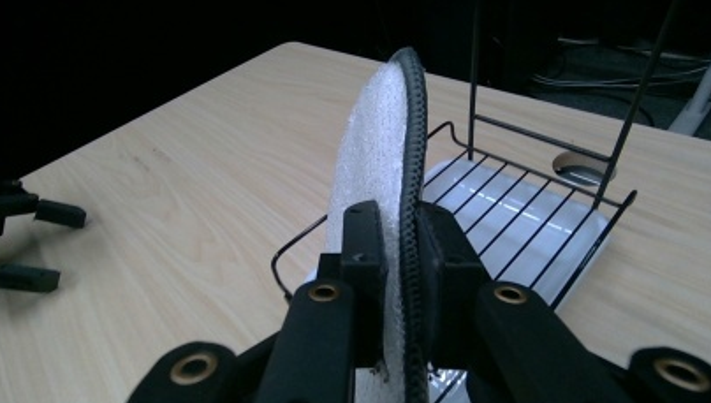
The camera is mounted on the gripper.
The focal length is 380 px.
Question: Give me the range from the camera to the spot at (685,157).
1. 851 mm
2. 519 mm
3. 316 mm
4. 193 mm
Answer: 3.

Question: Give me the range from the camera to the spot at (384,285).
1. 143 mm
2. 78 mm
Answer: 2.

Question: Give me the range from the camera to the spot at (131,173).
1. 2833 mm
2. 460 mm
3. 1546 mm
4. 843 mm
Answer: 2.

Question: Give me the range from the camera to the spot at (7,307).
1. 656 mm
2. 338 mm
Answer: 2.

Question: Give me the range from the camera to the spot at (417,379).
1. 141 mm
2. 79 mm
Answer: 2.

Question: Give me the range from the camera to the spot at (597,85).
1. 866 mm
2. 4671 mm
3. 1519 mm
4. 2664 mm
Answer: 3.

